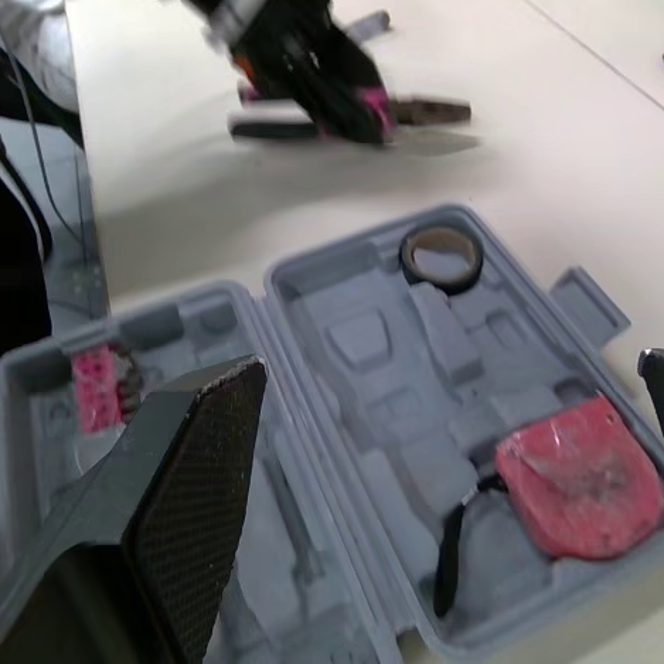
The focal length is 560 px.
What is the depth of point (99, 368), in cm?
25.5
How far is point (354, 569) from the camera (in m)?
0.197
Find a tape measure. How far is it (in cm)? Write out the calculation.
Location: (576, 473)
Opposite edges: (504, 440), (552, 558)
Apparent size = √((552 - 504)² + (558 - 440)²) = 127 px
Physical size ≈ 4.7 cm
Depth = focal length × physical size / apparent size = 560 × 4.7 / 127 = 20.7 cm
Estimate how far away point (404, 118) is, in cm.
36.6
